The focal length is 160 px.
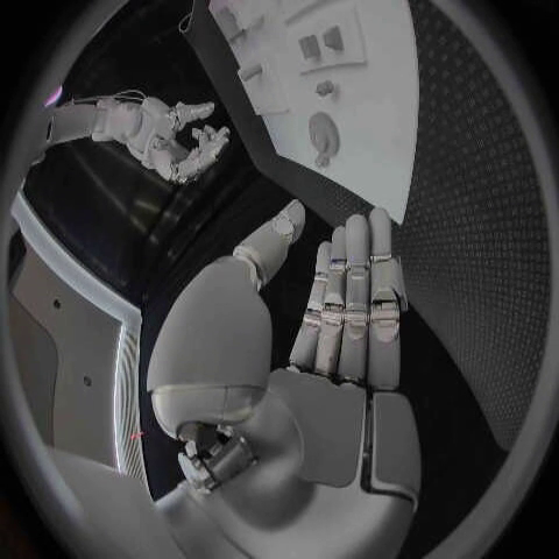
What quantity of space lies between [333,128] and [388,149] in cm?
8.7

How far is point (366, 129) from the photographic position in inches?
5.73

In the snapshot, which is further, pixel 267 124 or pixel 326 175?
pixel 267 124

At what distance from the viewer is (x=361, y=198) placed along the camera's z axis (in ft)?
0.79

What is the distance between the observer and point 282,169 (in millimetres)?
498

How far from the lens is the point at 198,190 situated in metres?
1.36

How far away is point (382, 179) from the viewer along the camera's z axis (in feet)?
0.57

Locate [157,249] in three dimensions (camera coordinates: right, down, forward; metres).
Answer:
(-1.405, -0.267, 1.465)

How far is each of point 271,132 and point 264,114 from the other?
1.88 inches

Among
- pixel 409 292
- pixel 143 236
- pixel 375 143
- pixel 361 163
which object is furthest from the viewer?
pixel 143 236

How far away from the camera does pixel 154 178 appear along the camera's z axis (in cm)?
105.9

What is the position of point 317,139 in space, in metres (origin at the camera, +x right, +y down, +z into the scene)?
(0.057, -0.179, 0.212)

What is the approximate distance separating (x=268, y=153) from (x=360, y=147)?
42.4 centimetres

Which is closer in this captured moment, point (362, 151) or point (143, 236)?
point (362, 151)

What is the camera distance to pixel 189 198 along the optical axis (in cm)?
135.4

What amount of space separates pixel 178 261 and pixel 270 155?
1.57 metres

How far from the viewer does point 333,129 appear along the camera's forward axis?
184mm

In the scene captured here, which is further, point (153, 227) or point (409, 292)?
point (153, 227)

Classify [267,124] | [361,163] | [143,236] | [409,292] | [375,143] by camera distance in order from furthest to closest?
1. [143,236]
2. [267,124]
3. [409,292]
4. [361,163]
5. [375,143]

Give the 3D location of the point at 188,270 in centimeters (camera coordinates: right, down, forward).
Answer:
(-92.8, -6.7, 141.5)

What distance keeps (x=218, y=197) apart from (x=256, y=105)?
4.595 feet

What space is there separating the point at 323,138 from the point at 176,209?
5.440 feet

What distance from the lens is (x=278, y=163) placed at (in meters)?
0.49
